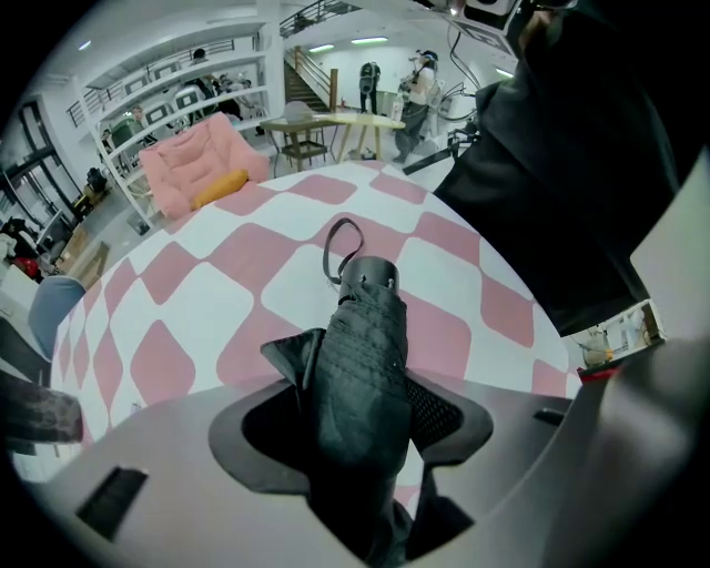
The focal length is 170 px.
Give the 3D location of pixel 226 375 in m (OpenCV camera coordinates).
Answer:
(-0.092, 0.064, 0.095)

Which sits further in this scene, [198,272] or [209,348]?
[198,272]

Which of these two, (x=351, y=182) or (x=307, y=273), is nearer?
(x=307, y=273)

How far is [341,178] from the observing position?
227mm

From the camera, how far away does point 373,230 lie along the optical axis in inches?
6.95

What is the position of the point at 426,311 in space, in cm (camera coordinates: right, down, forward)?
(6.1, 2.1, 13.5)

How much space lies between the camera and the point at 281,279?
13.7 cm

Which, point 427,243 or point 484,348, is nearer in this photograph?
point 484,348

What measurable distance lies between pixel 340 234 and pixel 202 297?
146mm

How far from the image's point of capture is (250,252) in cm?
14.8

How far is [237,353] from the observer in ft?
0.342

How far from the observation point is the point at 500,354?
11.9 centimetres

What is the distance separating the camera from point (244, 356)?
10.4 cm

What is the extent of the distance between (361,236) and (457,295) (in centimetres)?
11.2

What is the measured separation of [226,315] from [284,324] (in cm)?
5.2

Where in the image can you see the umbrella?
(361,356)

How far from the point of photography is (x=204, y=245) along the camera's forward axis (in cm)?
14.8

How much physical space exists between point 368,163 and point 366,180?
71 mm
